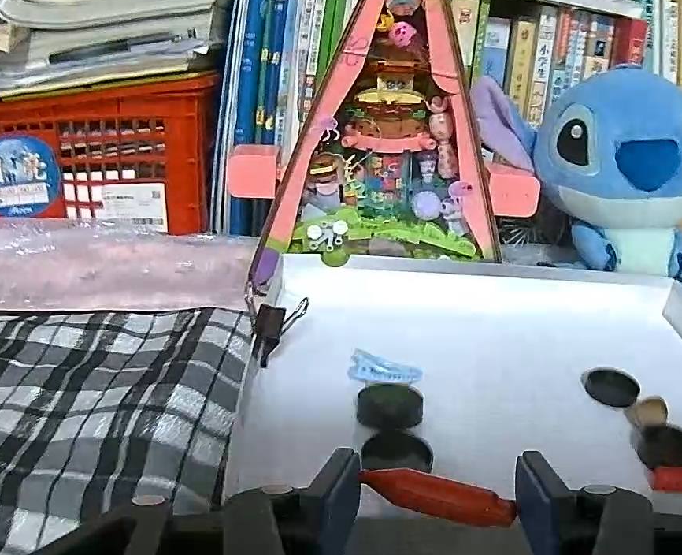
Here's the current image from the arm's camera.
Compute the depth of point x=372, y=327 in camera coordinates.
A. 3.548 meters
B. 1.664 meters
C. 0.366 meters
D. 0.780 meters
C

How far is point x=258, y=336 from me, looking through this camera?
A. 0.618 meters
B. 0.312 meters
B

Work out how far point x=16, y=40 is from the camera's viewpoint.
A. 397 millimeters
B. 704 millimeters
A

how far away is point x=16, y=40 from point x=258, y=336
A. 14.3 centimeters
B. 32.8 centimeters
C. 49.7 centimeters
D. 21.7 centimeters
B

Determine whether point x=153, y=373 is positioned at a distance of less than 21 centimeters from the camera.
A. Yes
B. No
B

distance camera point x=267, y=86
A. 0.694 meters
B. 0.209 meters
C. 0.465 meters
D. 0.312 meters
C

